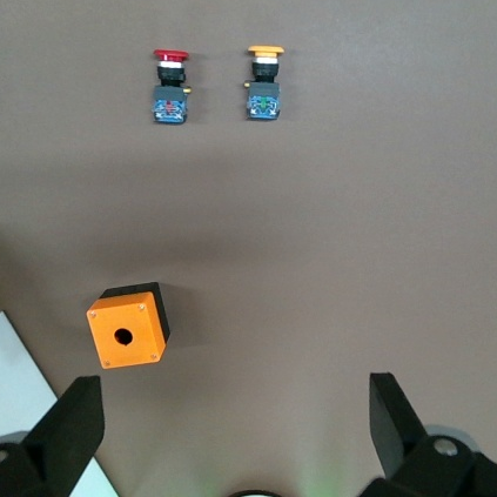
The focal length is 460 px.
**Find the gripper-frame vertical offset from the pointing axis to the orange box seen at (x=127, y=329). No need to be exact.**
The gripper should go 11 cm down.

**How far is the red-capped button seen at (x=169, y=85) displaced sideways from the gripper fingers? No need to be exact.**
From here, 9 cm to the left.

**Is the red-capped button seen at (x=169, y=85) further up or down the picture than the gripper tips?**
In the picture, the red-capped button seen at (x=169, y=85) appears further up.

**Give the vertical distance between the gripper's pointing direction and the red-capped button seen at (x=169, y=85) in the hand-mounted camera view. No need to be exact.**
Shift 16 cm up to line up.

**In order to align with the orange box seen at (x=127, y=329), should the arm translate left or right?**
I'd say left.

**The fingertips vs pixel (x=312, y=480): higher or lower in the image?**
In the image, the fingertips appear higher than pixel (x=312, y=480).

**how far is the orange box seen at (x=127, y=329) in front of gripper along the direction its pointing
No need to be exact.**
Still 35 cm.

